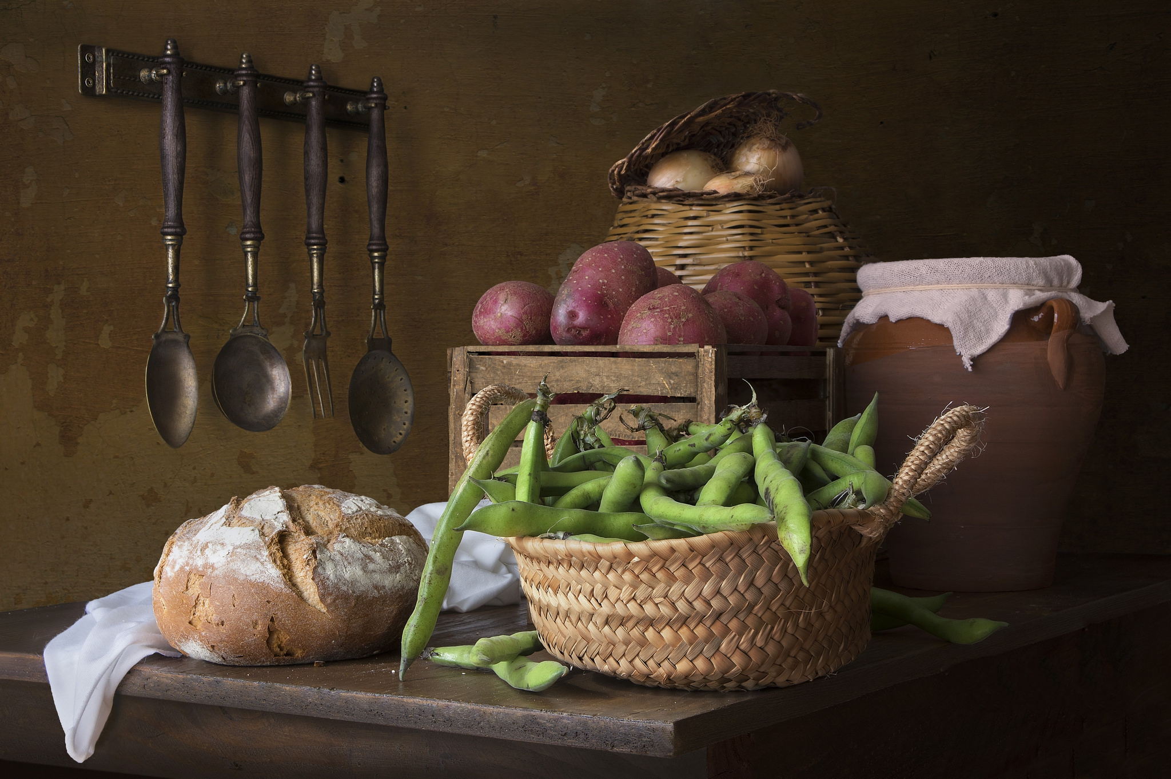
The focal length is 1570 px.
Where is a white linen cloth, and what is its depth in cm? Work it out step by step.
Location: (139, 631)
Endpoints: (48, 674), (512, 554)
Apparent span = √((512 - 48)² + (674 - 554)²) = 479 px
Actual span ≈ 30.7 cm
Depth = focal length × actual span / apparent span = 1570 × 30.7 / 479 = 100.6 cm
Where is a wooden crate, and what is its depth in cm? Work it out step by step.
Location: (654, 377)
Endpoints: (451, 388), (841, 381)
Apparent span = √((841 - 451)² + (388 - 381)²) = 390 px
Actual span ≈ 28.9 cm
Depth = focal length × actual span / apparent span = 1570 × 28.9 / 390 = 116.3 cm
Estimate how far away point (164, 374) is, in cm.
151.9
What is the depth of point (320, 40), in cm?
165.7
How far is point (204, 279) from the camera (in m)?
1.590
